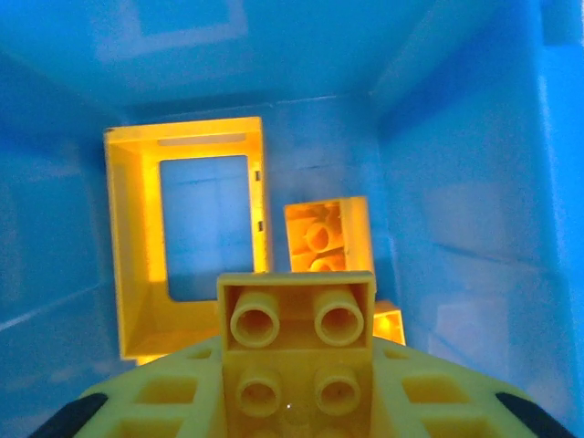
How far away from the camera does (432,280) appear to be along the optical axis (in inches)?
5.38

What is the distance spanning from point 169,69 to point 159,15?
0.105 feet

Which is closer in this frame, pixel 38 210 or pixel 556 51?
pixel 556 51

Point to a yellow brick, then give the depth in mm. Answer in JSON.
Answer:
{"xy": [297, 342], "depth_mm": 70}

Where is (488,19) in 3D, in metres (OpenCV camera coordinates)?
(0.048, -0.050, 0.088)

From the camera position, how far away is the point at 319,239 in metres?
0.156

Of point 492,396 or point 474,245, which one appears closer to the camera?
point 492,396

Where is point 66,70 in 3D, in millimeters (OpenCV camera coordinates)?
(-77, -51, 120)

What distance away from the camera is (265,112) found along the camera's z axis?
0.574ft

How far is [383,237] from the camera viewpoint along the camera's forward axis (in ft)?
0.579

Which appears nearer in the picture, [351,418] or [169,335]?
[351,418]

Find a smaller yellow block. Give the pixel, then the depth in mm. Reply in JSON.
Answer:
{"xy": [327, 237], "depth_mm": 155}

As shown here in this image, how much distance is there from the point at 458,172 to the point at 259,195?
9.1 cm

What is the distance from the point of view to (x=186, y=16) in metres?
0.101

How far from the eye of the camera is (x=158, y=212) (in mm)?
173

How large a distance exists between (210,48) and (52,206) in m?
0.074

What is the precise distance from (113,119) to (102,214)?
45 mm

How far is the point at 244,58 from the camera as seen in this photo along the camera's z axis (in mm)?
129

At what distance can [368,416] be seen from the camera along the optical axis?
0.076m
